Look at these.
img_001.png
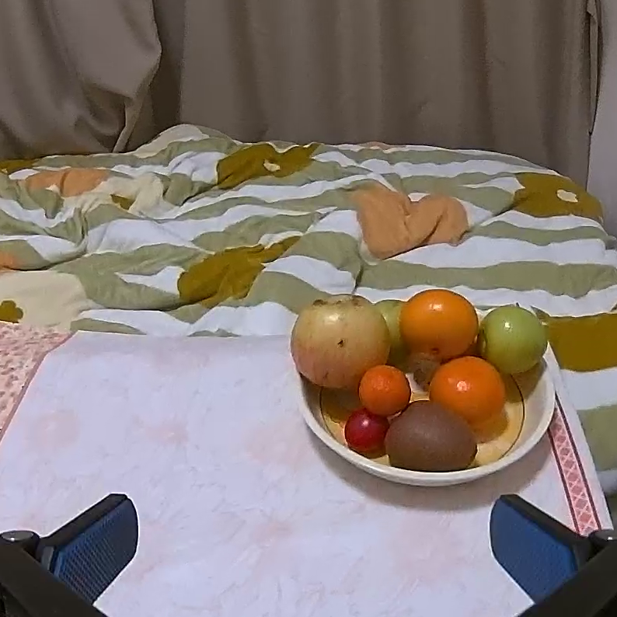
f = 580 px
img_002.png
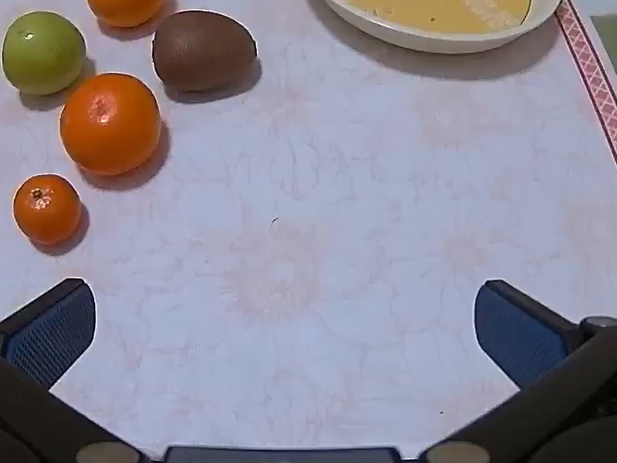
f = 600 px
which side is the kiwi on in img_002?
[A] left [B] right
A
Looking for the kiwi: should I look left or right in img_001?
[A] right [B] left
A
